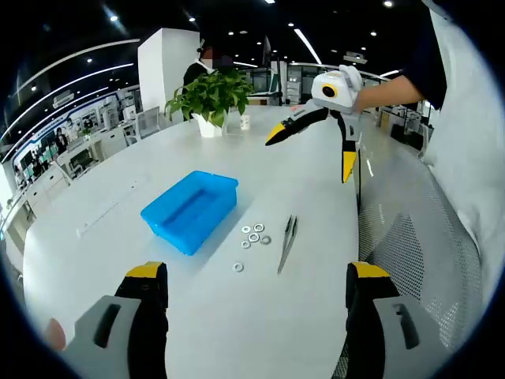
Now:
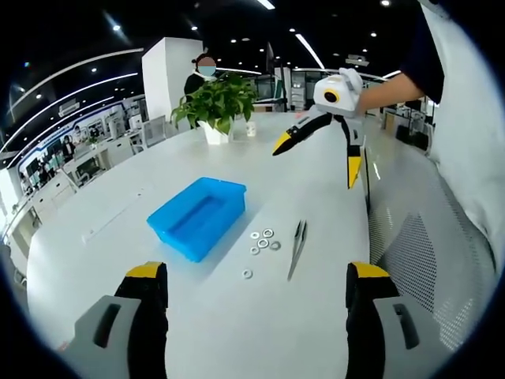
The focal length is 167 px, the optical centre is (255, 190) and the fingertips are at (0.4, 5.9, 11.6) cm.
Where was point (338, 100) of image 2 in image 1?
[336, 95]
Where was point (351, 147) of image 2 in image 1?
[347, 142]
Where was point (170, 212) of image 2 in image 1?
[164, 206]
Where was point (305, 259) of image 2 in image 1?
[295, 254]
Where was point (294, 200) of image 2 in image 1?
[286, 195]
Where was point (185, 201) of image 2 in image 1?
[178, 195]
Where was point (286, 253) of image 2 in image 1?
[277, 248]
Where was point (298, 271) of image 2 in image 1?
[288, 266]
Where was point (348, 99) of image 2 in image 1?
[346, 95]
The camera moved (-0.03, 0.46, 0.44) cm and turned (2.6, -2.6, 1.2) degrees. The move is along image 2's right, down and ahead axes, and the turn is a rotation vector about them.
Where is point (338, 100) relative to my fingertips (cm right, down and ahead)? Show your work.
Match in image 1: (336, 95)
Lens distortion: too large to triangulate
Estimated depth ≈ 21.5 cm
Right of the camera ≈ 13.2 cm
Down from the camera ≈ -14.4 cm
From the fingertips = (right, down, depth) − fingertips = (13.2, -14.4, 21.5) − (0.4, 5.9, 11.6) = (12.8, -20.3, 9.9) cm
Between the fingers? no
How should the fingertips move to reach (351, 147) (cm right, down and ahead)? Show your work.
Match in image 1: (347, 142)
Lens distortion: too large to triangulate
Estimated depth ≈ 22.0 cm
Right of the camera ≈ 14.8 cm
Down from the camera ≈ -6.7 cm
From the fingertips = (right, down, depth) − fingertips = (14.8, -6.7, 22.0) − (0.4, 5.9, 11.6) = (14.4, -12.6, 10.4) cm
Between the fingers? no
